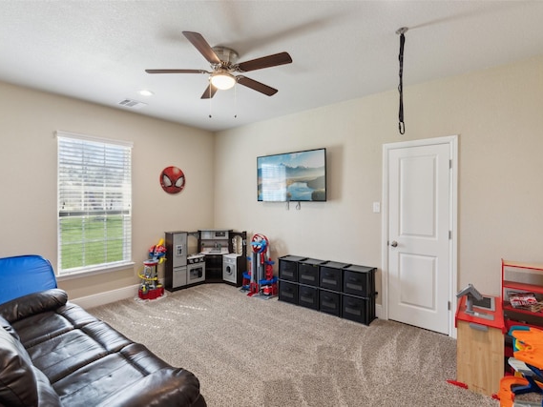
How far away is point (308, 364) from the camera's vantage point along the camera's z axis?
247 centimetres

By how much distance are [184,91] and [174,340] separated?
2.80 meters

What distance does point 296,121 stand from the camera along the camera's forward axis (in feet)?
14.0

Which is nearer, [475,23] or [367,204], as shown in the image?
[475,23]

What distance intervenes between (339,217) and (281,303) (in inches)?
56.9

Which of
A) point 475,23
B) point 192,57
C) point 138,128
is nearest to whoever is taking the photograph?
point 475,23

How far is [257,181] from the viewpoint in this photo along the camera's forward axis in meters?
4.72

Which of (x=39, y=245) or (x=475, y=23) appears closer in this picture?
(x=475, y=23)

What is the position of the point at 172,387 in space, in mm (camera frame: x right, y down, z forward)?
(-434, 804, 1233)

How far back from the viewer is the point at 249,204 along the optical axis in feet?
16.0

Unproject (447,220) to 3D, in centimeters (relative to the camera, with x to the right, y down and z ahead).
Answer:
(188, 18, 303)

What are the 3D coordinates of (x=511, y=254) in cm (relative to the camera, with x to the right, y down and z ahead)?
(228, 49, 269)

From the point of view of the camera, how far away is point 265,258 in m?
4.43

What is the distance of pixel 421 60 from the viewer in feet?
8.75

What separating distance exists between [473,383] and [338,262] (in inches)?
74.2

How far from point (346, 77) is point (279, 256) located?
8.98 ft

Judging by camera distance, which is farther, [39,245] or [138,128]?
[138,128]

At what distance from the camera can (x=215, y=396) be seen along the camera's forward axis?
2.07m

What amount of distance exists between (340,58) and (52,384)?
316 centimetres

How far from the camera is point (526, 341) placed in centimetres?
181

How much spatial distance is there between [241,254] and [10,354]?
382cm

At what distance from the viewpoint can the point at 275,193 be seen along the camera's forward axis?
4387 mm

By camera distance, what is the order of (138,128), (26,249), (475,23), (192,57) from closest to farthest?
(475,23) → (192,57) → (26,249) → (138,128)
